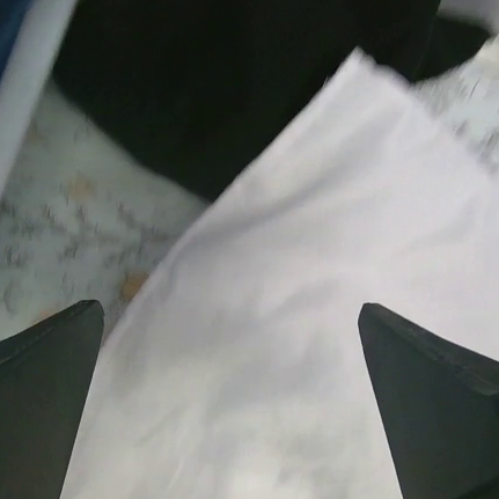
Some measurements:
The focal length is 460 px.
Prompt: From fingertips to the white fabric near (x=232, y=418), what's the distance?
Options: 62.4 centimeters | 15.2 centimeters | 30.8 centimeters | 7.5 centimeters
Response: 15.2 centimeters

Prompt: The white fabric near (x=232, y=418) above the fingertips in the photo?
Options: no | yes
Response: no

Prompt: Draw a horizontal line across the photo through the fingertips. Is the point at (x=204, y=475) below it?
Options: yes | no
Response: yes

